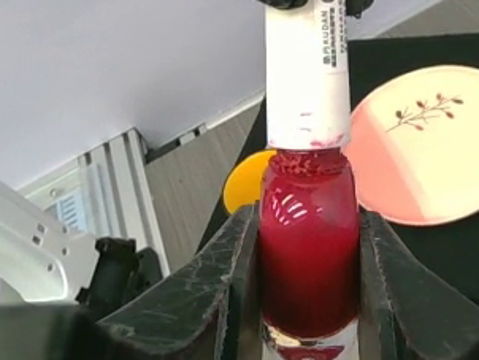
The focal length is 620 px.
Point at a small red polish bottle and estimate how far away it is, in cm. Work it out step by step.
Pixel: (308, 195)
Edges: (268, 140), (346, 140)
Size in pixels = 346 − 268 = 78 px
True size ≈ 1.5 cm
Depth = focal length × true size ÷ size in pixels = 620 × 1.5 ÷ 78 = 11.9 cm
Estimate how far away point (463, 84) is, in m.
0.701
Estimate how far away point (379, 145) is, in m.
0.689
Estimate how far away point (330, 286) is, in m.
0.121
